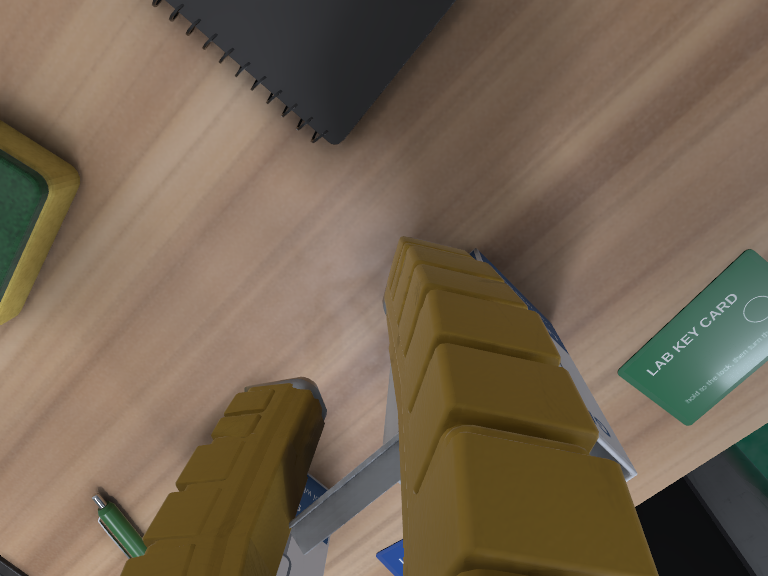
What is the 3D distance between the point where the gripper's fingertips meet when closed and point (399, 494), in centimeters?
19.7

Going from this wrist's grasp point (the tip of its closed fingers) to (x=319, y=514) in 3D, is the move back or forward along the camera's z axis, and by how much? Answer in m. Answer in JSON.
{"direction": "back", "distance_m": 0.027}

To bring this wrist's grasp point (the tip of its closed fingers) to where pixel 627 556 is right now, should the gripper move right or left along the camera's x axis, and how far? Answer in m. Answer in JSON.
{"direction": "right", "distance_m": 0.018}

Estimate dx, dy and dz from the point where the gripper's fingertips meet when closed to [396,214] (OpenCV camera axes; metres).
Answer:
(0.004, -0.060, 0.112)

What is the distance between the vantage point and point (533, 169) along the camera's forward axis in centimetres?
24.0

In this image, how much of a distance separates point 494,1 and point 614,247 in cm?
12.2

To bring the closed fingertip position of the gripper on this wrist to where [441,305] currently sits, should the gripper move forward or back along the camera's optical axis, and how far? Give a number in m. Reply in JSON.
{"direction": "back", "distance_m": 0.068}

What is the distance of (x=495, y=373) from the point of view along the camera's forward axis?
0.197 ft

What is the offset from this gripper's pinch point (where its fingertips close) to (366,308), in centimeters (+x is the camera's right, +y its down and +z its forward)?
(-1.0, -1.5, 13.0)

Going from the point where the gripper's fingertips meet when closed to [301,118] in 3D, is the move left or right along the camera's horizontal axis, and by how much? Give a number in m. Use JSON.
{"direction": "left", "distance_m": 0.037}

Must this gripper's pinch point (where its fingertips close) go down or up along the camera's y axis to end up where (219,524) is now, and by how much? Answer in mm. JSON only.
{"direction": "down", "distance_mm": 20}

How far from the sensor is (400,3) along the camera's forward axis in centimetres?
20.9

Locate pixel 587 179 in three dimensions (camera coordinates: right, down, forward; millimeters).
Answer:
(92, -49, 241)

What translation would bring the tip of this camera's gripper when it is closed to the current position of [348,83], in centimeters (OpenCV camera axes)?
(-1.6, -11.0, 8.1)

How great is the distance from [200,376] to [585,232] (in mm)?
212

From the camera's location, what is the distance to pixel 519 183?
24.3 centimetres

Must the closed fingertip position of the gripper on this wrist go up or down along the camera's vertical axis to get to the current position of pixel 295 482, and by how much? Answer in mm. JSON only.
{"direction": "down", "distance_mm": 18}

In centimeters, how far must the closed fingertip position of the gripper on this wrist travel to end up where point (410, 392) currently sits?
6.8

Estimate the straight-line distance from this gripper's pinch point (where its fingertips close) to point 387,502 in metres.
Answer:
0.202

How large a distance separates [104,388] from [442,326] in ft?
0.932
